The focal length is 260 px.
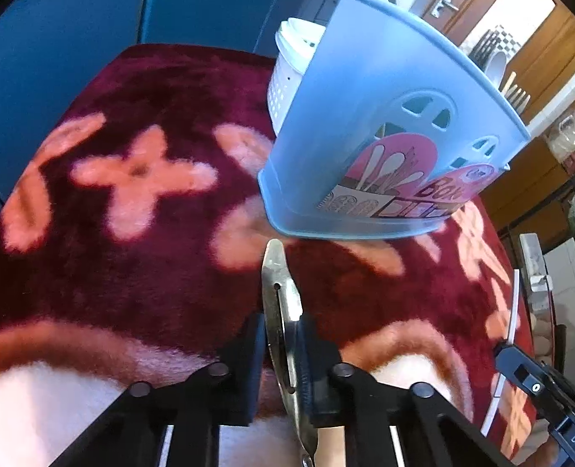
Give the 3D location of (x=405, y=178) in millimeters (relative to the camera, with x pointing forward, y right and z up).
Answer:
(128, 64, 31)

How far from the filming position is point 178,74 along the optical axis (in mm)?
221

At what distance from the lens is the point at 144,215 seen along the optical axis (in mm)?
132

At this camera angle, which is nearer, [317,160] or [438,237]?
[317,160]

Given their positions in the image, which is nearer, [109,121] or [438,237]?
[109,121]

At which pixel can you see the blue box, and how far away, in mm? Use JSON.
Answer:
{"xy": [373, 133], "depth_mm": 100}

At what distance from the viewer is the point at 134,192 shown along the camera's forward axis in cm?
13.8

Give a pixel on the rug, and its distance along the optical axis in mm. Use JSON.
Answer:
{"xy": [142, 259], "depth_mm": 117}

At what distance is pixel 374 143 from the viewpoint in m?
0.105

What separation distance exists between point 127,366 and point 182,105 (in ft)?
0.671

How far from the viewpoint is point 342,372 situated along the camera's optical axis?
0.072 meters

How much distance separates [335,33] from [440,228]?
218mm

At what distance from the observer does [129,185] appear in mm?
139

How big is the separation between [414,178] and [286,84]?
12.7cm

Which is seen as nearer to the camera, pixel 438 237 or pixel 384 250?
pixel 384 250

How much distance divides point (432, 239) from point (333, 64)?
0.614ft

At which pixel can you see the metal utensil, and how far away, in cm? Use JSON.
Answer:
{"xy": [279, 297], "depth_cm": 12.8}

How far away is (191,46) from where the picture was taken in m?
0.269

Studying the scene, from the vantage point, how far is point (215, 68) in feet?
0.817

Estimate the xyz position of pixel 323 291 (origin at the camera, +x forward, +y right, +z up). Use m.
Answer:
(0.145, 0.021, -0.033)
